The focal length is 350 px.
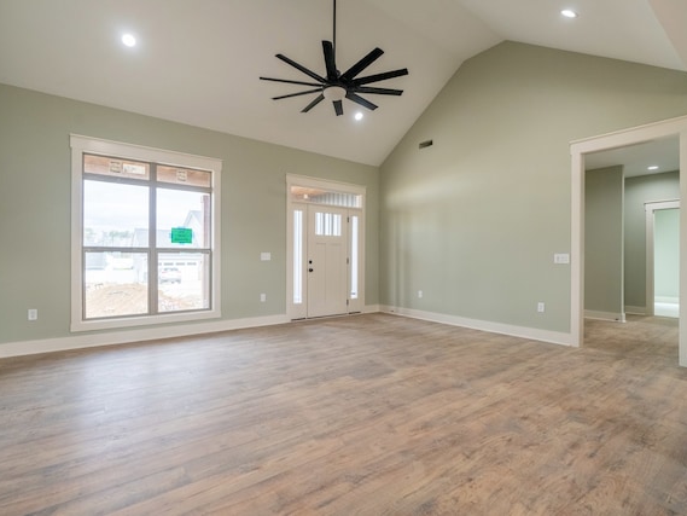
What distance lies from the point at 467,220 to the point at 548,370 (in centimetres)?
278

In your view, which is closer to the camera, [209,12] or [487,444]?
[487,444]

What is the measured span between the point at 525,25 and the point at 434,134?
7.02 ft

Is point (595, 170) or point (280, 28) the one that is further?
point (595, 170)

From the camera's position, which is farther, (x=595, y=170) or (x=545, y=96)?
(x=595, y=170)

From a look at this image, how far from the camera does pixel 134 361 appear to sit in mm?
3680

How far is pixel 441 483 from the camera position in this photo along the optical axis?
1.74m

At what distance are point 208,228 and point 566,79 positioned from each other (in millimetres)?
5376

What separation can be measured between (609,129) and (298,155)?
14.6 ft

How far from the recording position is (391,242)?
710 centimetres

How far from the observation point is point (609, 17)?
3417mm

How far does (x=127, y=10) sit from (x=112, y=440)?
407 centimetres

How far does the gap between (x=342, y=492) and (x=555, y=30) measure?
5.12 meters

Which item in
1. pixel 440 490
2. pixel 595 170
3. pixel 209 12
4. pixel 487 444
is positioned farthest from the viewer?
pixel 595 170

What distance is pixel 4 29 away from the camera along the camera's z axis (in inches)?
135

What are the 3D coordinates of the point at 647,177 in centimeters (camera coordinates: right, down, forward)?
(628, -167, 730)

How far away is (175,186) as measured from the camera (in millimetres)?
4979

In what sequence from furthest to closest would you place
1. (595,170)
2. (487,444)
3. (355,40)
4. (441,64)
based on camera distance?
(595,170) → (441,64) → (355,40) → (487,444)

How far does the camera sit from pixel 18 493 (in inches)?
63.2

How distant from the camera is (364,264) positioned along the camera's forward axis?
711 centimetres

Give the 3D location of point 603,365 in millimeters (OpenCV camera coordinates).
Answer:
(2759, 1144, 3748)

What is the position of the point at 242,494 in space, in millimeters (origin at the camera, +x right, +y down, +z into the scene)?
(-482, 1121, 1628)

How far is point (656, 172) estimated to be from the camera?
7.12 meters
